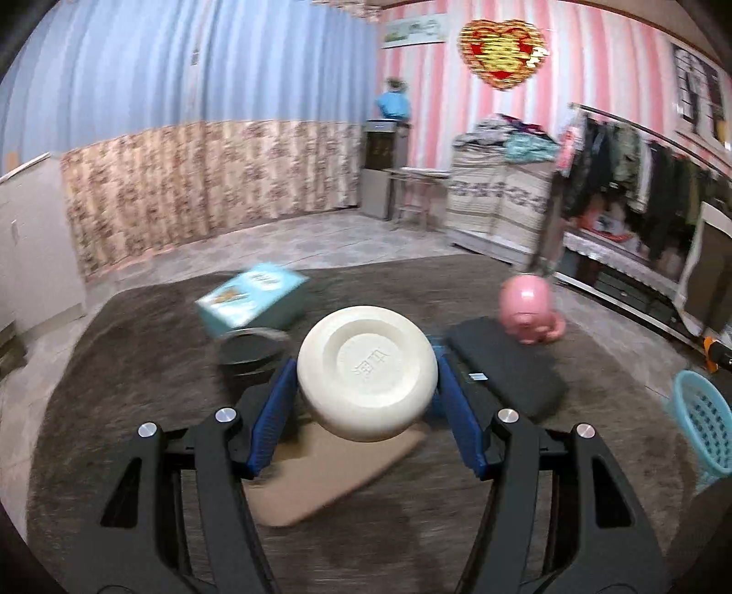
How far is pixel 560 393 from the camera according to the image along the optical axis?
0.738 ft

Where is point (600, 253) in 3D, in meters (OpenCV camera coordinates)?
(1.637, -0.259, 1.450)

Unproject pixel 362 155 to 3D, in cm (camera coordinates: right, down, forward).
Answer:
(-3.8, -145.5, 278.4)

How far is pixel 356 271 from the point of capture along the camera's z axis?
1.424 feet

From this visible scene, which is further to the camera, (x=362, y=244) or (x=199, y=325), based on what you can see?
(x=362, y=244)

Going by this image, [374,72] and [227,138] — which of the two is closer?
[227,138]

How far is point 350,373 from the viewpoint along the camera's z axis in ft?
0.353

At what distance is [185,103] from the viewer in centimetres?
140.0

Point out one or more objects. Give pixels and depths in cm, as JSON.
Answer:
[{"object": "black mat", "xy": [508, 370], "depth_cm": 25.8}, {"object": "pink pig-shaped toy", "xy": [528, 311], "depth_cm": 30.1}, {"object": "white bowl", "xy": [366, 373], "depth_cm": 10.8}, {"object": "tan board", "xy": [330, 475], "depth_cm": 17.4}, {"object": "teal box", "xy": [251, 306], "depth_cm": 27.4}, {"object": "black bin", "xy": [249, 352], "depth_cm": 18.0}]

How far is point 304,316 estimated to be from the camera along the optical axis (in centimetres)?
33.8

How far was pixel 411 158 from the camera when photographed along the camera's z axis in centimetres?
266.3

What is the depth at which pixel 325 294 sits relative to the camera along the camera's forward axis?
377 mm

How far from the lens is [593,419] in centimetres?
20.3

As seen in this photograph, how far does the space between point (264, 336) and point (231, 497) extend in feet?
0.540

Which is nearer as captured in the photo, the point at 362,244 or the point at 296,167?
the point at 362,244

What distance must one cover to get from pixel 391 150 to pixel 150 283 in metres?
2.334

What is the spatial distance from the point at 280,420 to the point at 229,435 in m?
0.025

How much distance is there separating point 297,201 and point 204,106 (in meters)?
1.295
